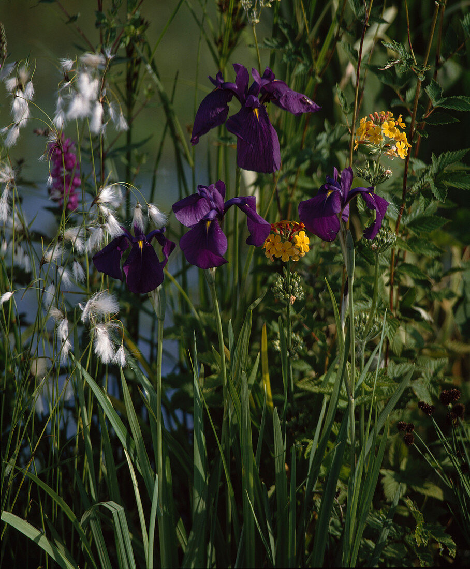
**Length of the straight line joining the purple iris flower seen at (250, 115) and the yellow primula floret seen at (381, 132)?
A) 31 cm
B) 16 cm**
B)

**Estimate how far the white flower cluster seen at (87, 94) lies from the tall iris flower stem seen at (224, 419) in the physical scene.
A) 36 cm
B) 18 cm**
A)

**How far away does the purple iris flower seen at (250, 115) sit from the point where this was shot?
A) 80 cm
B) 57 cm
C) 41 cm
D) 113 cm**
B)

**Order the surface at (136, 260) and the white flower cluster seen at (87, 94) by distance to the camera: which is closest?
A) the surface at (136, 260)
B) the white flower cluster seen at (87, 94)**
A)

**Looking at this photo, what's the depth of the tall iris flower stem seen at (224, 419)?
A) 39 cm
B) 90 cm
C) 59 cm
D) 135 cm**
C)

